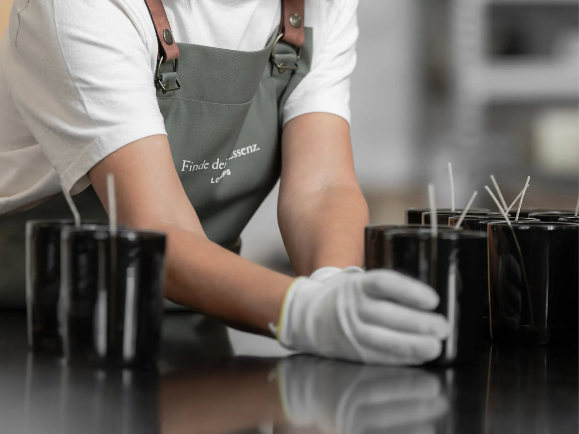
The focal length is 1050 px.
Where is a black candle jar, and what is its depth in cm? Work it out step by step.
Pixel: (112, 296)
Endpoints: (107, 227), (112, 364)
Apparent span = √((112 − 107)² + (364 − 227)²) = 137 px
Physical span ≈ 12.2 cm
Distance = focal length × physical span / apparent span = 1050 × 12.2 / 137 = 93.5 cm
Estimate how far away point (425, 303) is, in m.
0.967
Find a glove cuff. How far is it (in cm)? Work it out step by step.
Pixel: (295, 310)
Endpoints: (282, 345), (306, 277)
Apparent span = √((306 − 282)² + (345 − 277)²) = 72 px
Physical span ≈ 7.1 cm
Distance = focal length × physical span / apparent span = 1050 × 7.1 / 72 = 103.5 cm
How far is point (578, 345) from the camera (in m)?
1.111
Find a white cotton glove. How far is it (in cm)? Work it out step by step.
Pixel: (363, 318)
Endpoints: (282, 312), (447, 326)
Apparent span = √((447 − 282)² + (326 − 312)²) = 166 px
Physical span ≈ 15.7 cm
Distance = focal length × physical span / apparent span = 1050 × 15.7 / 166 = 99.3 cm
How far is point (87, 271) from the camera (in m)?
0.922
